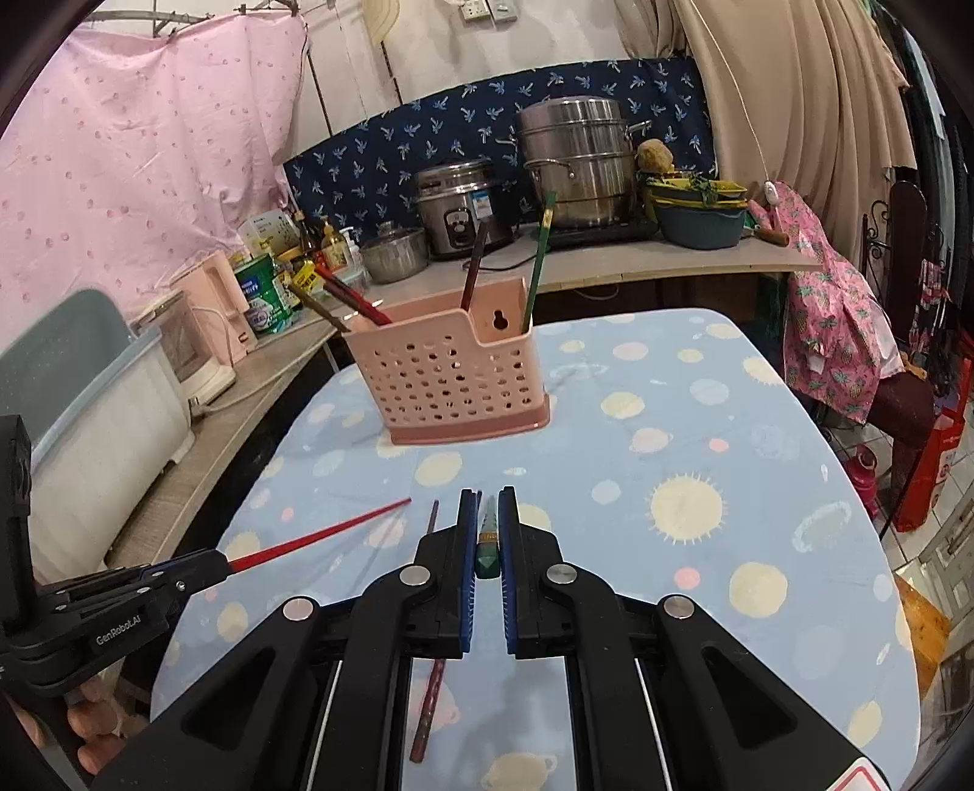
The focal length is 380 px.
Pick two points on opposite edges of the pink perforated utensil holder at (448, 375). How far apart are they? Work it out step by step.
Physical size ≈ 16.0 cm
Opposite edges: (431, 295), (462, 440)
Size in pixels = √((462 − 431)² + (440 − 295)²) = 148 px
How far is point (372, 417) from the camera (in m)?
0.497
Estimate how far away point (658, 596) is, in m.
0.220
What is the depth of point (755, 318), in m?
0.766
